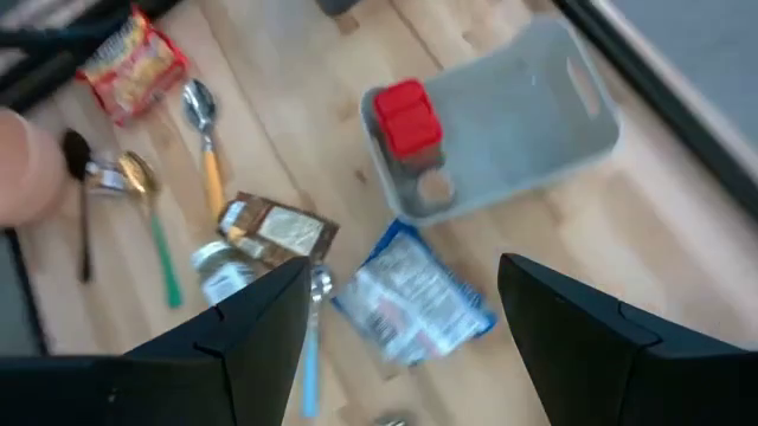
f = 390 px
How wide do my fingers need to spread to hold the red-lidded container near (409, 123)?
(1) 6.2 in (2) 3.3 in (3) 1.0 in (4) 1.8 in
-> 4
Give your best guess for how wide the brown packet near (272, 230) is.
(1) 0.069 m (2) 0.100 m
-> 1
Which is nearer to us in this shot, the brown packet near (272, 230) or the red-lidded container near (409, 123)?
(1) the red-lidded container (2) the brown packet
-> 1
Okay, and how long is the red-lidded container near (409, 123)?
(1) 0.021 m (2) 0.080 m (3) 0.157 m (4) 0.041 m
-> 2
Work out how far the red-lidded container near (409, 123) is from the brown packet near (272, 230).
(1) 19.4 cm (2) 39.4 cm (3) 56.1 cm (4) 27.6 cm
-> 1
